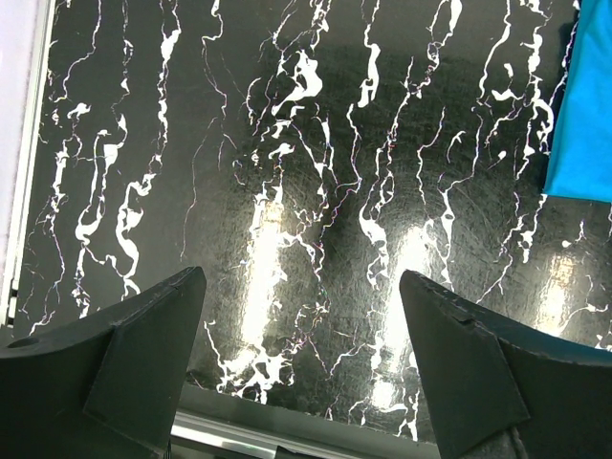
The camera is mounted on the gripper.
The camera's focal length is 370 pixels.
Tell me the distance between the camera and point (102, 275). Measure in centimeters. Digits only.
34.4
Depth reading at point (472, 398)? Measure in centimeters. Digits only.
9.1
What distance is point (241, 196) from the camera at? Measure in centimeters. Digits only.
32.6
What's the distance from my viewpoint to point (445, 145)? Measure in centimeters. Digits only.
30.7
I want to know how far point (301, 103) is from the camera. Measure in centimeters. Digits only.
31.6
What's the straight distance from point (577, 138) over to point (472, 398)? Measure in centimeters. Digits only.
28.7
Find the depth of point (500, 222). Measure in centimeters. Digits only.
30.7
Between point (241, 196) and point (500, 222), what's the distance? Measure in centimeters. Digits only.
22.0
